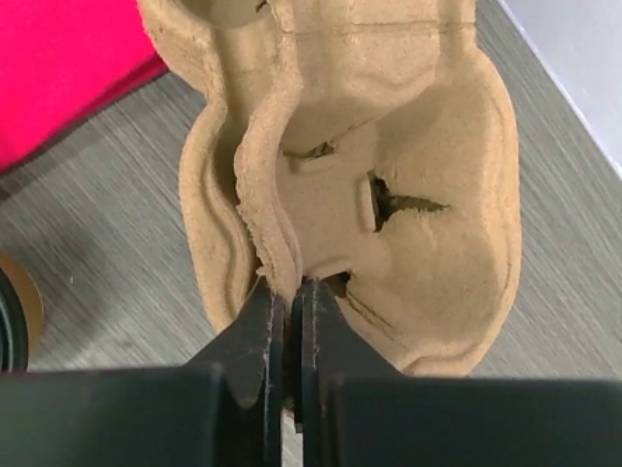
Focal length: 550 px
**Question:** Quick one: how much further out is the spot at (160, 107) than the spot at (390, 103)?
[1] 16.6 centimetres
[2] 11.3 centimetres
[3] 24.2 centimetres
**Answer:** [2]

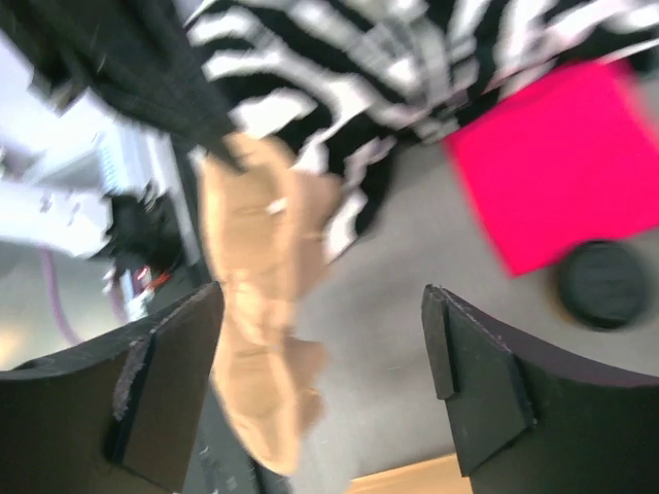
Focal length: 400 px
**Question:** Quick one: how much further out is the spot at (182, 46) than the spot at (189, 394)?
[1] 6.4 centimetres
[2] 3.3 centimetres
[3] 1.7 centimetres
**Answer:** [1]

